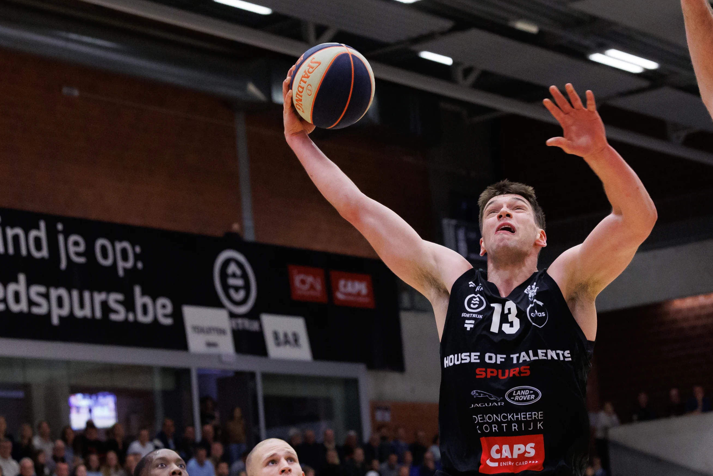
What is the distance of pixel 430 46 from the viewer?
68.7 ft

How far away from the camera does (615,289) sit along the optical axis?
93.0ft

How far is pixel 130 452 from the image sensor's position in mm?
19426

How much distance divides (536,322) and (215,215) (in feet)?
65.9

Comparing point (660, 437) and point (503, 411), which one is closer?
point (503, 411)

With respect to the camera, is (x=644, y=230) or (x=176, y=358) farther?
(x=176, y=358)

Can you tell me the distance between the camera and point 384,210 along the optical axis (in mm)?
5776

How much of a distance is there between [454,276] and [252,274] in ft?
58.7

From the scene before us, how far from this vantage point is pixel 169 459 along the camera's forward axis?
7.43 metres

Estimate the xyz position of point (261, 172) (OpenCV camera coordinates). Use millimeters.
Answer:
(-1976, -1359, 26083)

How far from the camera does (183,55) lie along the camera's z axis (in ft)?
76.4

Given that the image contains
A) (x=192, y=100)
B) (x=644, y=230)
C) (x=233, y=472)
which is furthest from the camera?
(x=192, y=100)

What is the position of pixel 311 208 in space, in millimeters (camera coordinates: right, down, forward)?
(-955, -635, 26685)

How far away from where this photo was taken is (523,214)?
18.3 ft

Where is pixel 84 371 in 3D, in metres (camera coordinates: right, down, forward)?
(-4.62, 2.27, 21.26)

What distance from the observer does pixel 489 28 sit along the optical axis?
20.8 meters

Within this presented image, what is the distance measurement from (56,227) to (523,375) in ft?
53.4

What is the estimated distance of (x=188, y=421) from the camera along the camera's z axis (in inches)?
889

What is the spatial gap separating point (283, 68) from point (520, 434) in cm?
1829

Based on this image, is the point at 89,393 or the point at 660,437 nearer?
the point at 89,393

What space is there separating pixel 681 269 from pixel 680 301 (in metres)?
2.18

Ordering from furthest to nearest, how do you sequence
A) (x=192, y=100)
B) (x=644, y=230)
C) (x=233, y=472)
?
(x=192, y=100), (x=233, y=472), (x=644, y=230)

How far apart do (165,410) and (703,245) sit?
12.5 metres
